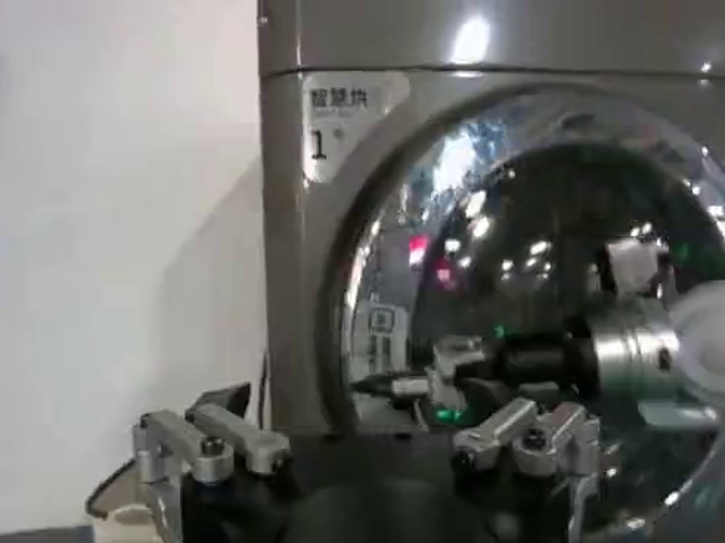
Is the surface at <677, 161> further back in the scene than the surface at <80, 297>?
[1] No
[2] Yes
[1] No
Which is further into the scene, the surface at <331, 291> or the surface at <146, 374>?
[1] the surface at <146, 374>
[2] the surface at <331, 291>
[1] the surface at <146, 374>
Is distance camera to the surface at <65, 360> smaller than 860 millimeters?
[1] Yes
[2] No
[2] No
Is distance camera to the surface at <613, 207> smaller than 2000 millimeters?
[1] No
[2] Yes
[2] Yes
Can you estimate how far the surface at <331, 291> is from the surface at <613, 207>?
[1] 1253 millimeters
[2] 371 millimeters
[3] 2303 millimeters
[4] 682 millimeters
[2] 371 millimeters
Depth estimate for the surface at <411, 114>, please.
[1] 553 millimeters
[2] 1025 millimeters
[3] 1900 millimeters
[1] 553 millimeters
